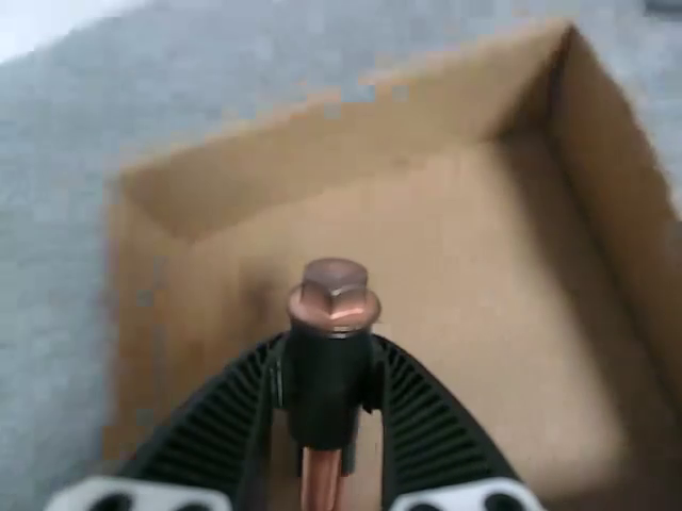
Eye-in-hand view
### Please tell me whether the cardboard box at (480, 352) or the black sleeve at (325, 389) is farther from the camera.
The cardboard box, I'd say.

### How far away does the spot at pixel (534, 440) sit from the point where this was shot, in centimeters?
Maybe 15.2 cm.

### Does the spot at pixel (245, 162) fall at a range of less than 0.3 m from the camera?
yes

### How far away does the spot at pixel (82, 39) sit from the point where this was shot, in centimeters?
Approximately 27.5 cm.

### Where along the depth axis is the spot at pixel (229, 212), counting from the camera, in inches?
About 7.8 in.

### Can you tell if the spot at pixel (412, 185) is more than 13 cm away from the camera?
yes

